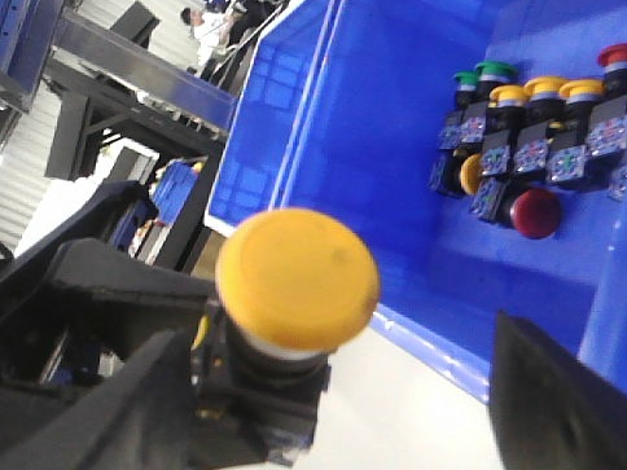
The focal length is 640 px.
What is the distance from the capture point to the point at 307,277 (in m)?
0.150

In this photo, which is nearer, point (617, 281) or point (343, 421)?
point (617, 281)

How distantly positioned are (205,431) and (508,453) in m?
0.097

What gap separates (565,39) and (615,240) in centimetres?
37.8

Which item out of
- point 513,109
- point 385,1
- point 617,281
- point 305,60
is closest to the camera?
point 617,281

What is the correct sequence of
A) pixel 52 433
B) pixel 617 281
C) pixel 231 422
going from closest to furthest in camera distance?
1. pixel 52 433
2. pixel 231 422
3. pixel 617 281

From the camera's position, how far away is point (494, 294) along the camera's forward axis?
0.528 meters

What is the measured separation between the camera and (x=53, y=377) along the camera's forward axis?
21.4 cm

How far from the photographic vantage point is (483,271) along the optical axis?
1.801 feet

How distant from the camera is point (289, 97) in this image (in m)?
1.070

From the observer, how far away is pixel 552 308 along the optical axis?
1.515ft

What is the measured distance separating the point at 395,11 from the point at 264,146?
0.494m

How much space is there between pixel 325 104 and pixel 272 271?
18.33 inches

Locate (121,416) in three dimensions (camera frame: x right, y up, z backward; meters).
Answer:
(-0.025, -0.024, -0.086)

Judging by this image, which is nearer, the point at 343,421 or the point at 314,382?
the point at 314,382

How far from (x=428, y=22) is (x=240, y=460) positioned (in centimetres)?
52.8

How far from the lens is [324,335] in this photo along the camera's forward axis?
145mm

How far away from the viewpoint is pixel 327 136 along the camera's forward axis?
59.9cm

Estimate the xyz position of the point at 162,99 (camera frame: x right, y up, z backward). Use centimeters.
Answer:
(-25.0, 22.5, -105.3)

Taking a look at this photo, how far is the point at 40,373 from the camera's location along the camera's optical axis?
21.3 cm

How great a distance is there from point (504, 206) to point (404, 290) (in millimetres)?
159

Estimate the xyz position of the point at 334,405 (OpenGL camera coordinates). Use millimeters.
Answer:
(23, -178, -681)

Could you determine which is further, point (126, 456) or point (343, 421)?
point (343, 421)
